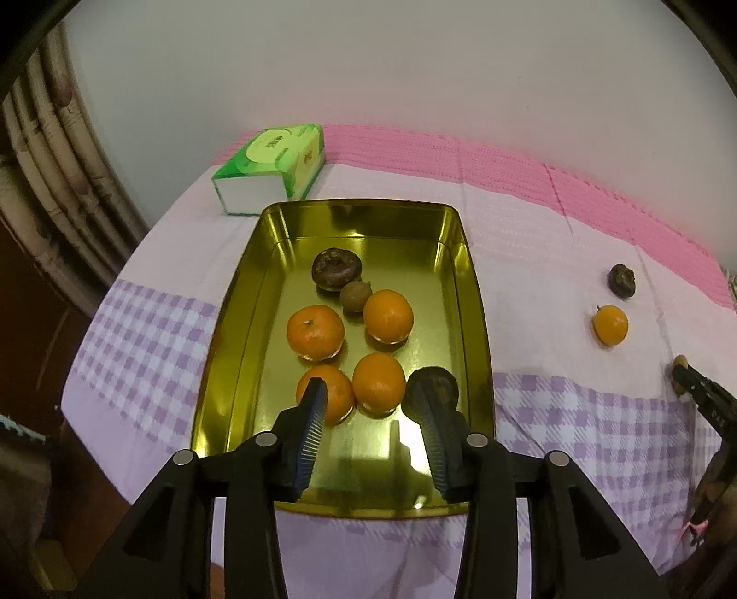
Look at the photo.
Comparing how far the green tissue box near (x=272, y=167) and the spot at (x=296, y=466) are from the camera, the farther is the green tissue box near (x=272, y=167).
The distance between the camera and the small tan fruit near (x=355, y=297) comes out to 21.9 cm.
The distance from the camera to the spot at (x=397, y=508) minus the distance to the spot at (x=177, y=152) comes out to -36.4 cm.
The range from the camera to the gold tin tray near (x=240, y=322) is 20.3 cm.
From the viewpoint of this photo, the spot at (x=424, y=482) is 16.5 cm away.
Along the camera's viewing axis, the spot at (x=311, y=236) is 27.5 cm out.
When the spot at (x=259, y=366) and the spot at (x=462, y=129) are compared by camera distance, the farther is the spot at (x=462, y=129).
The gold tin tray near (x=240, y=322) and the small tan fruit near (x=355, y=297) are 9.3 cm apart.
